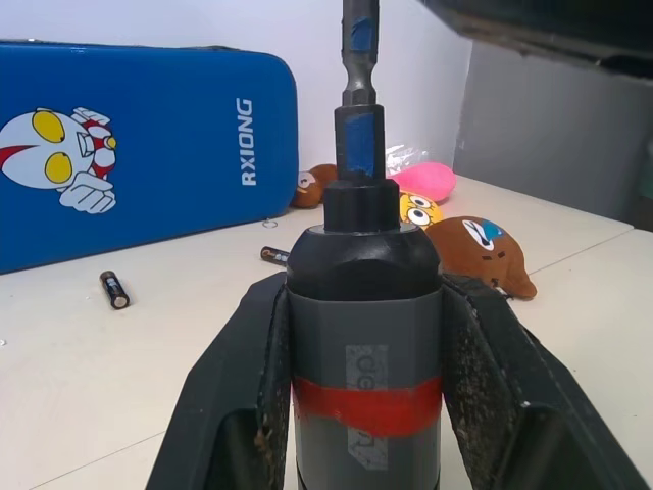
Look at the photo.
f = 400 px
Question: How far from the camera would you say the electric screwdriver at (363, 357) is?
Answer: 3.1 in

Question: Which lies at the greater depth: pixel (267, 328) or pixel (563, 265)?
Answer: Pixel (563, 265)

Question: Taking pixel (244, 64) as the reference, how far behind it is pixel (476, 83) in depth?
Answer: 15.2 in

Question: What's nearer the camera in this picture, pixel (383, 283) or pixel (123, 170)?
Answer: Pixel (383, 283)

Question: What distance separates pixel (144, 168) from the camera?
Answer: 15.6 in

